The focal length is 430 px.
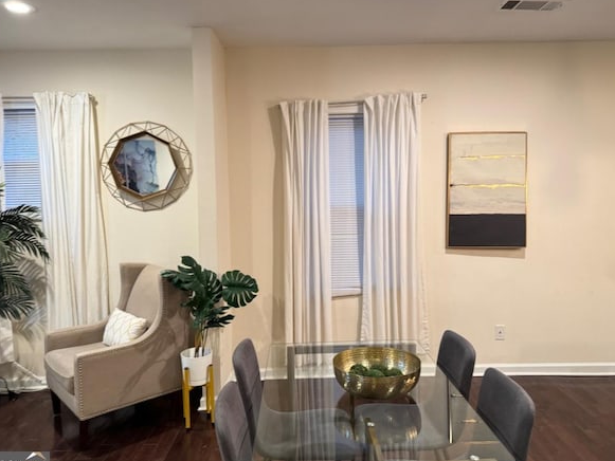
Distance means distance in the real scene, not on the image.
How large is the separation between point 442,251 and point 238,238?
1.67 m

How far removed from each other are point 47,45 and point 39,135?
0.68 m

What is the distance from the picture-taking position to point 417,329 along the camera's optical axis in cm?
343

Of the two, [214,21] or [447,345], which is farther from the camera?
[214,21]

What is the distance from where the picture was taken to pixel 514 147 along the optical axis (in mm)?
3387

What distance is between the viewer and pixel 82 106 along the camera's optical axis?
132 inches

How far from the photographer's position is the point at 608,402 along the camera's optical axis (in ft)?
10.1

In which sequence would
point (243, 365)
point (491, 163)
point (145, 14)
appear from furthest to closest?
1. point (491, 163)
2. point (145, 14)
3. point (243, 365)

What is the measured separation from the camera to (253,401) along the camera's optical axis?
2076 millimetres

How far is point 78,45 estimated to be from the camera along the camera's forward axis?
10.8ft

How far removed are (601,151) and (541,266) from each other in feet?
3.42

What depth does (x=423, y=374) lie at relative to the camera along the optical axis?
2175 mm

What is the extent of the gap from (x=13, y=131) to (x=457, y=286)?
376 cm

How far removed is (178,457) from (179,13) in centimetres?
270

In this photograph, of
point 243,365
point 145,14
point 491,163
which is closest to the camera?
point 243,365

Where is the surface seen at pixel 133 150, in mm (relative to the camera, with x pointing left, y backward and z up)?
(1380, -3431, 637)

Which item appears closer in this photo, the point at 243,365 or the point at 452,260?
the point at 243,365

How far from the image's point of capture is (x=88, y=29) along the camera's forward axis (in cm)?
296

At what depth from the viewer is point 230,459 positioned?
1.33 metres

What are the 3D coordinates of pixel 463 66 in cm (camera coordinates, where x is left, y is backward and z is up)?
(-124, -340, 131)

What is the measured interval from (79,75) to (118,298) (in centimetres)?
181

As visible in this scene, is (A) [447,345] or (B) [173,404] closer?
(A) [447,345]

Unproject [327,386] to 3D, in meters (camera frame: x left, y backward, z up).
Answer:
(-0.10, -2.06, -0.74)
